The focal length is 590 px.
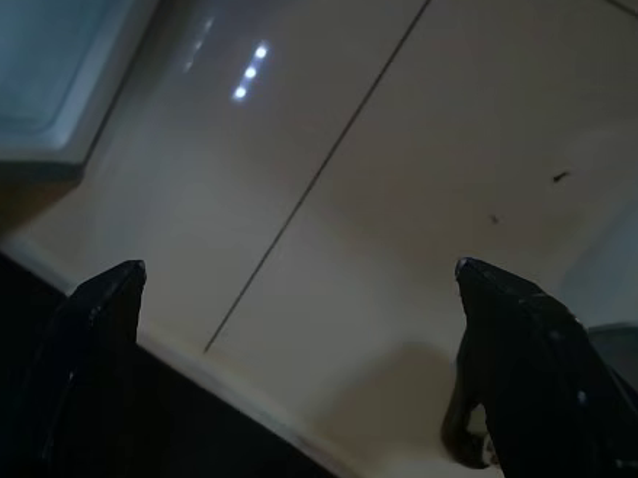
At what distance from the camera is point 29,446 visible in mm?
63

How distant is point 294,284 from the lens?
656 millimetres

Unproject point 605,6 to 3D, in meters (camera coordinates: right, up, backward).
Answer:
(0.288, 0.236, -0.616)

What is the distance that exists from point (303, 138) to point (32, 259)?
33.5 centimetres

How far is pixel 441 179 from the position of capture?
2.123ft

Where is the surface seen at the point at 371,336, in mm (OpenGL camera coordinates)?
(56, -105, -654)

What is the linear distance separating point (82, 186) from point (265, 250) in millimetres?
222

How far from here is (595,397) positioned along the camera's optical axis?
75 mm

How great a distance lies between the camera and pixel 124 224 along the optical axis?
655 mm

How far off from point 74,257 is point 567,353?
646 mm

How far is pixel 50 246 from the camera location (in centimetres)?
64.8

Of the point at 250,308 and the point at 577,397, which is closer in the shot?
the point at 577,397

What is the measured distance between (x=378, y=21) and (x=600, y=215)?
30.8 centimetres

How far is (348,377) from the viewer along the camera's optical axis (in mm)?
653

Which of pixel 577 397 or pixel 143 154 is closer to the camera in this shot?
pixel 577 397

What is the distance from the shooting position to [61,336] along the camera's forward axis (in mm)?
77

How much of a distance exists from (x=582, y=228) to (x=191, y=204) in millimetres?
417

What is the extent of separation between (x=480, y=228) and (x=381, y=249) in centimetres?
10.6

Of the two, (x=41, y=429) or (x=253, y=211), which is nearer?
(x=41, y=429)

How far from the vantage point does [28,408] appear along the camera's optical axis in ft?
0.22

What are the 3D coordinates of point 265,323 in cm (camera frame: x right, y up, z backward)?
(-6.0, -9.3, -65.5)
